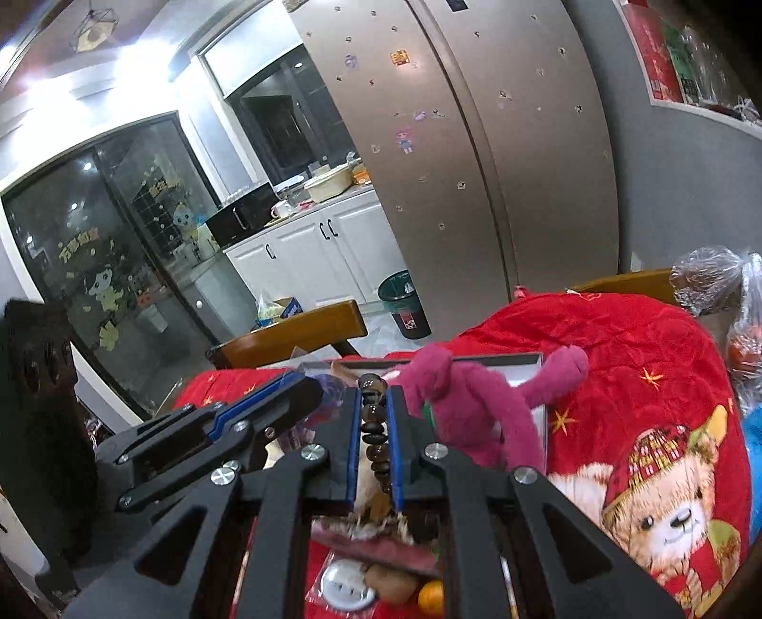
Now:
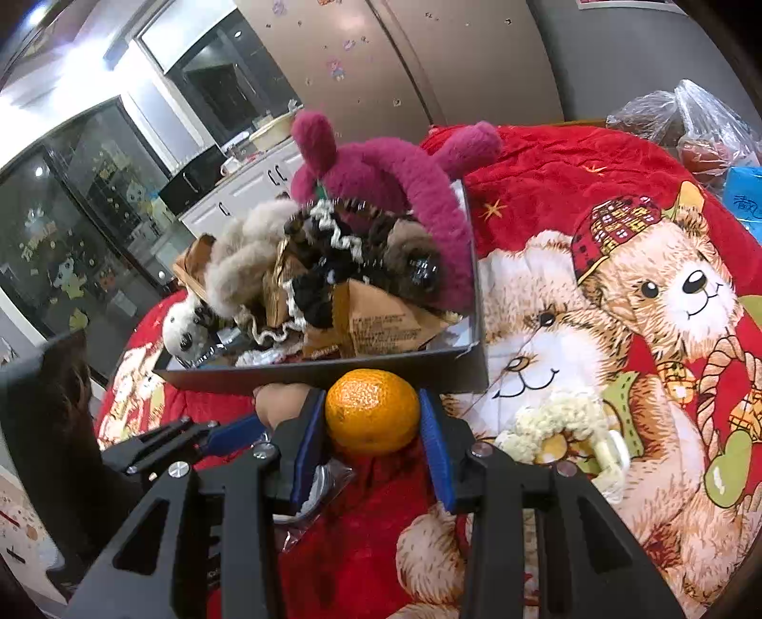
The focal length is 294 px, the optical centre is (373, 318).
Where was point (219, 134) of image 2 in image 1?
[272, 170]
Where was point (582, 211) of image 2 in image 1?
[629, 438]
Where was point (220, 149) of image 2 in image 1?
[273, 188]
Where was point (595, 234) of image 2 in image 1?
[630, 465]
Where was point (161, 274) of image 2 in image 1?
[198, 303]
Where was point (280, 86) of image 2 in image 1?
[338, 131]
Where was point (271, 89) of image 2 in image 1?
[329, 132]
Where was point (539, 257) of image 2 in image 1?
[584, 485]
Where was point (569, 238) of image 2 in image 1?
[610, 469]
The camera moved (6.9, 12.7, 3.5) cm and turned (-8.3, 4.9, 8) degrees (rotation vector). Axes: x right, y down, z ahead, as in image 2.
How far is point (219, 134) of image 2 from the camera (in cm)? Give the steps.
Match in image 1: (272, 170)
Lens distortion: too large to triangulate
Depth ≈ 164.1 cm
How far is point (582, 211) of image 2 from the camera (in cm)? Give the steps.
Match in image 1: (629, 438)
Lens distortion: too large to triangulate
Depth ≈ 16.2 cm
